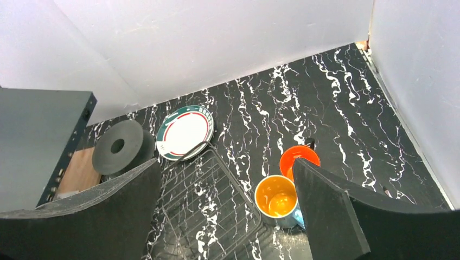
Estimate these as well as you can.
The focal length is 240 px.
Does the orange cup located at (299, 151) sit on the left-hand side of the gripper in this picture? nope
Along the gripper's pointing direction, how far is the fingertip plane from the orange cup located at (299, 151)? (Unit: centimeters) approximately 21.7 cm
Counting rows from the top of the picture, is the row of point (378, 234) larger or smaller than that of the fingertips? larger
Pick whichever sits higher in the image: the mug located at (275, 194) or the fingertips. the fingertips
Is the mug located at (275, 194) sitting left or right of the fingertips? right
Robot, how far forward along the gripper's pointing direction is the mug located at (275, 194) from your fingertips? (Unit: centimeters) approximately 13.4 cm
